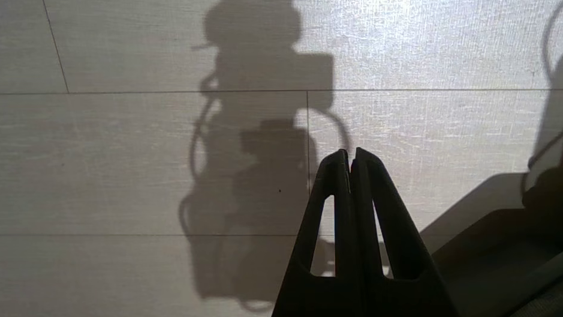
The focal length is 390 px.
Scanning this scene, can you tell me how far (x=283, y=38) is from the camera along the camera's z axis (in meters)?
0.433

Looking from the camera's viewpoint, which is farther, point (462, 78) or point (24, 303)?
point (24, 303)

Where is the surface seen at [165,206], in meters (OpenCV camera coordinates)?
(-0.149, 0.063, 0.514)

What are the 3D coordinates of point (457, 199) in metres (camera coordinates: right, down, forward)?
(0.226, 0.052, 0.476)

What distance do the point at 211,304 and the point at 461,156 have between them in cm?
39.8

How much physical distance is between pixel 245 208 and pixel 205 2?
0.804 feet

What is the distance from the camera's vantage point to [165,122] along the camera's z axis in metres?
0.476

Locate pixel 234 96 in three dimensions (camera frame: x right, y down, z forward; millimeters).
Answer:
(-53, -71, 459)

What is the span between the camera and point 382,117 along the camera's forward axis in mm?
451

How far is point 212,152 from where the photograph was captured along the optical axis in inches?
19.06

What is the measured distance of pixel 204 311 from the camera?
22.29 inches

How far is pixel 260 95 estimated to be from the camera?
0.456 metres

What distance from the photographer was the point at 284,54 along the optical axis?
43.8 centimetres

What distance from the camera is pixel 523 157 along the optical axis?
0.450 metres

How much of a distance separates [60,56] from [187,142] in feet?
0.542

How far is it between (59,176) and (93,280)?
0.157m

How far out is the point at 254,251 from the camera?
20.72 inches

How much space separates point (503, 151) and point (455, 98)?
0.094m

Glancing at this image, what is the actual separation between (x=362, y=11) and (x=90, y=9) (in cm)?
29.1
